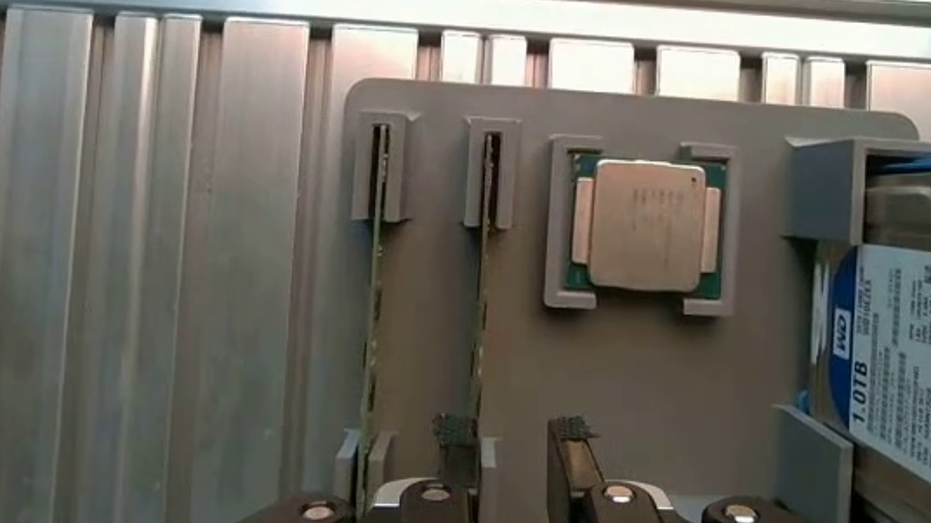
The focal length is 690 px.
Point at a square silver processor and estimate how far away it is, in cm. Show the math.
Pixel: (650, 204)
Opposite edges: (642, 291), (652, 162)
Size in the image = √((652 - 642)² + (291 - 162)²) = 129 px
Physical size ≈ 4.3 cm
Distance from the camera = focal length × physical size / size in the image = 690 × 4.3 / 129 = 23.0 cm
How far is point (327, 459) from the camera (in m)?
0.242
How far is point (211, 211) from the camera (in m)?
0.249
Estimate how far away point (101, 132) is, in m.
0.249
